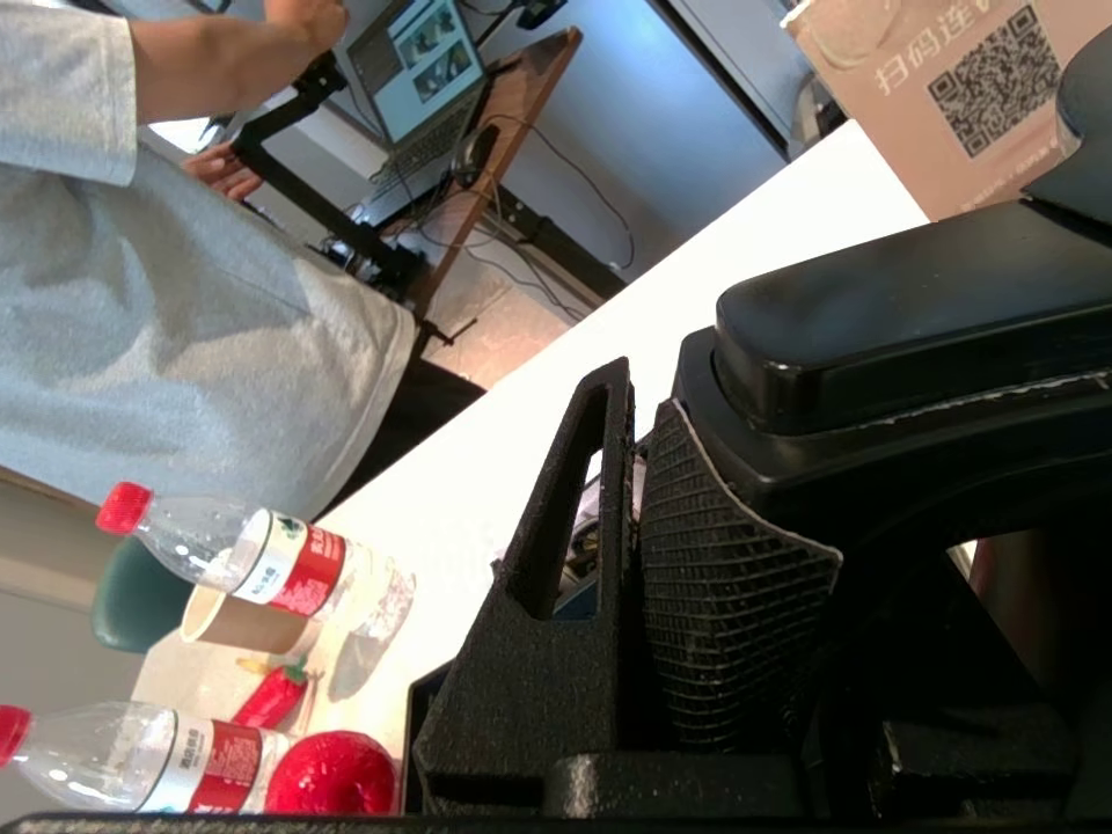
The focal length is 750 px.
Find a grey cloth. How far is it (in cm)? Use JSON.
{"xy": [139, 345], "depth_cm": 75.6}
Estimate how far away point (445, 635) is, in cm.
53.3
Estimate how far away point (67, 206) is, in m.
0.713
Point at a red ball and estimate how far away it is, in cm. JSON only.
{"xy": [335, 777], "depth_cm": 44.4}
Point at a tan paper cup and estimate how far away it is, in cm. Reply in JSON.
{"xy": [227, 621], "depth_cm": 60.8}
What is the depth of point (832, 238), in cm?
45.1
